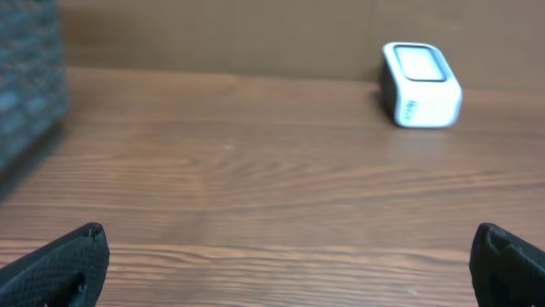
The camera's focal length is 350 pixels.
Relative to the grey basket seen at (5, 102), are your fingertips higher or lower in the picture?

lower

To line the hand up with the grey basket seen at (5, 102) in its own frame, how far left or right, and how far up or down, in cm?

left: 24.1; down: 4.4

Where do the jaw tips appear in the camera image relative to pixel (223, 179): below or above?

below

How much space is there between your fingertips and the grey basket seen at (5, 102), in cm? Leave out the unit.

31.7

